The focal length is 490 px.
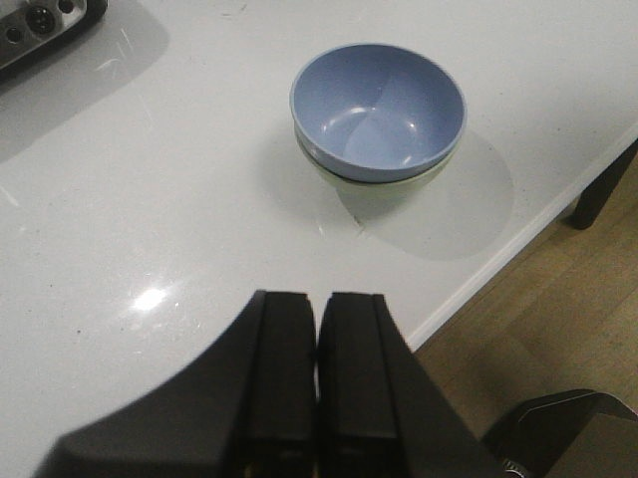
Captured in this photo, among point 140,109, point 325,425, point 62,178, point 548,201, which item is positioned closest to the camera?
point 325,425

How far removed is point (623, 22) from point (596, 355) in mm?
828

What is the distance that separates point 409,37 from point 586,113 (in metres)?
0.184

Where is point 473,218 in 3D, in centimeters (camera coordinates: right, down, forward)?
(12.3, 0.0, 39.5)

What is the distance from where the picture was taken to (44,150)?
1.572 ft

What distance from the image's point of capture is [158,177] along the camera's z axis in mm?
448

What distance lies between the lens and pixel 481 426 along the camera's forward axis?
1.035 meters

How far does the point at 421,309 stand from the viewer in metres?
0.364

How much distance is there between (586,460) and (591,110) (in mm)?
606

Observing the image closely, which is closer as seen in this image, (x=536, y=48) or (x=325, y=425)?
(x=325, y=425)

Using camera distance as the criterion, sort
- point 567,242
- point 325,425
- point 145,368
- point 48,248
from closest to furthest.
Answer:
point 325,425 < point 145,368 < point 48,248 < point 567,242

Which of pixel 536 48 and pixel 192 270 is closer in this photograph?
pixel 192 270

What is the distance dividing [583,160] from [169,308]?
0.356 meters

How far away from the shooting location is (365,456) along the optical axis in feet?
0.235

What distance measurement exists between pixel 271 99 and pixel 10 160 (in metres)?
0.258

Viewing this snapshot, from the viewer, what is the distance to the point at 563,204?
1.290ft

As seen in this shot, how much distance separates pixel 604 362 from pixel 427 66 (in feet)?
3.113

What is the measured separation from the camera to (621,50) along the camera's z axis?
46.5 centimetres

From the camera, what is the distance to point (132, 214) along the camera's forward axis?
43.0cm

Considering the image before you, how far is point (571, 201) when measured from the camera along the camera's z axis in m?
0.396

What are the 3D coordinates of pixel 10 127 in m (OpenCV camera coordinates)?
(-0.312, -0.092, 0.500)

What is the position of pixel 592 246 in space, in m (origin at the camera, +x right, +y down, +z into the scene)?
(0.658, 0.066, 1.195)

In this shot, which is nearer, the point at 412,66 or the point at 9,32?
the point at 412,66
